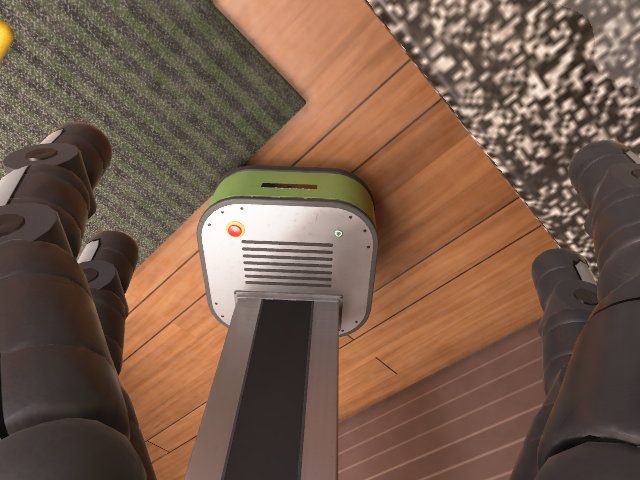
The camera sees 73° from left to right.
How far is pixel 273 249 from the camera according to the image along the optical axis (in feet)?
3.57

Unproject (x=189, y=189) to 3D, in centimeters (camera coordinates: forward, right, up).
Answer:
(126.0, -38.2, 14.8)

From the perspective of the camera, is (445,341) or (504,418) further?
(445,341)

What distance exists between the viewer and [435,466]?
4.742ft

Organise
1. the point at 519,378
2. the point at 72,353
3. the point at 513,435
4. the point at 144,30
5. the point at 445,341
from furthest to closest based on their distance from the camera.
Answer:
the point at 445,341 → the point at 519,378 → the point at 513,435 → the point at 144,30 → the point at 72,353

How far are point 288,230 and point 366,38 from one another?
499 mm

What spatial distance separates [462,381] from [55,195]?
168.8 centimetres

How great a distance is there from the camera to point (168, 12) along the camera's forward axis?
1.00 meters

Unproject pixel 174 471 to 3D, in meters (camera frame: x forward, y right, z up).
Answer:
(2.216, -0.749, -1.192)

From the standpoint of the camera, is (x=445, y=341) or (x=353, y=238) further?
(x=445, y=341)

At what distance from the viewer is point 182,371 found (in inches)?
69.44

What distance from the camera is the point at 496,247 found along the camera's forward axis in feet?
4.46

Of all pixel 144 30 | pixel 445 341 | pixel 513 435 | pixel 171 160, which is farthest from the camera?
pixel 445 341

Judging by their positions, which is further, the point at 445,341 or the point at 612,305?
the point at 445,341

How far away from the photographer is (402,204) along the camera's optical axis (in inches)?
50.65

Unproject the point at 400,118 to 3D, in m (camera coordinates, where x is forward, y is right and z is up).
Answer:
(1.141, 0.213, 0.322)

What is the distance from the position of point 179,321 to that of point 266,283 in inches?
24.34

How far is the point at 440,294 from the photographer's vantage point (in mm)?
1477

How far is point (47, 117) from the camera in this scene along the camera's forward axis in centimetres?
115.4

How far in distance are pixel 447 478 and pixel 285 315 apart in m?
0.81

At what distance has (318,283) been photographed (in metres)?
1.15

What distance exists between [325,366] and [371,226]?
345mm

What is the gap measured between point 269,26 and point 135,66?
1.147 feet
